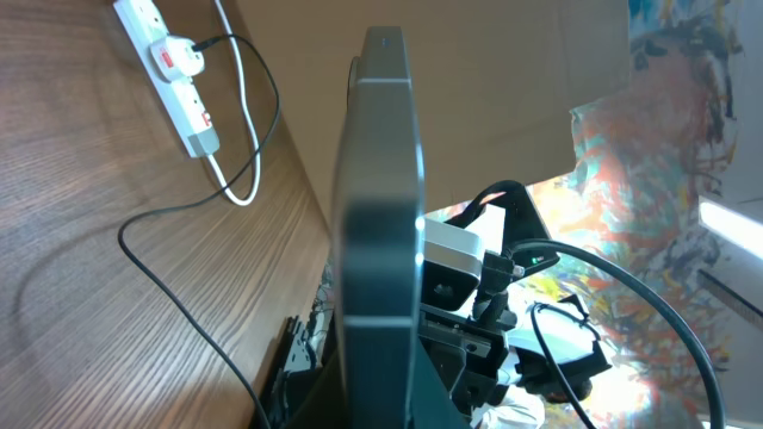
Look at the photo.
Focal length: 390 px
Question: What's the grasp width for the plug near <179, 60>? In centimeters, please.
Answer: 4.7 cm

Question: Along the viewing direction, how far away is the socket near <181, 99>? In centimeters, please.
Answer: 49.8 cm

